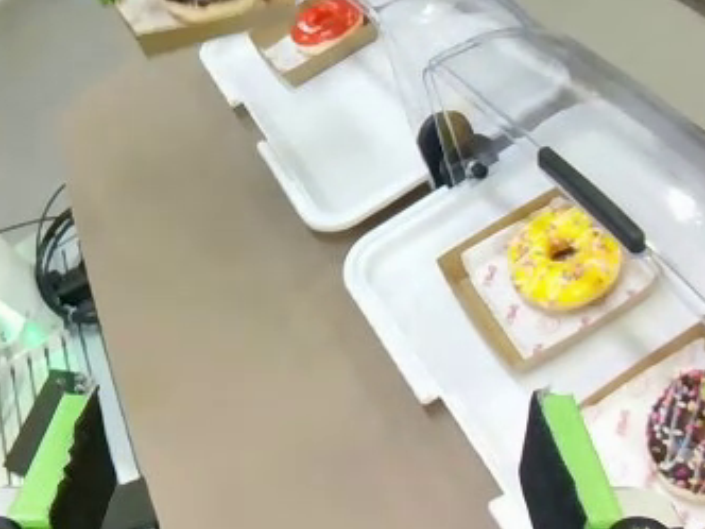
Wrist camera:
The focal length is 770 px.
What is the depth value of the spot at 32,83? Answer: 299.8 cm
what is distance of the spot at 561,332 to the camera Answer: 59.8 cm
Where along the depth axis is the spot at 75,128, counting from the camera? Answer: 104.8 cm
